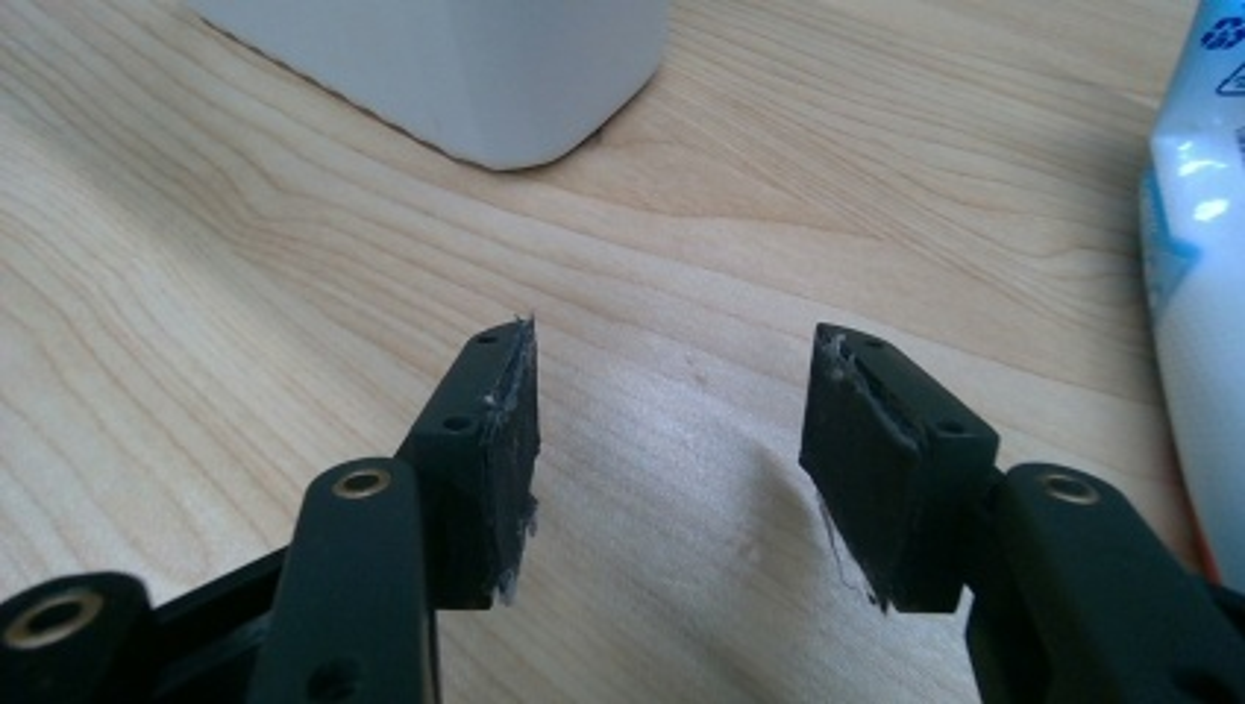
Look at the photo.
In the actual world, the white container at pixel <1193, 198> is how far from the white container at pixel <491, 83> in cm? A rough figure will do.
14 cm
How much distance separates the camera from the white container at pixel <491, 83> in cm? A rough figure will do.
13 cm
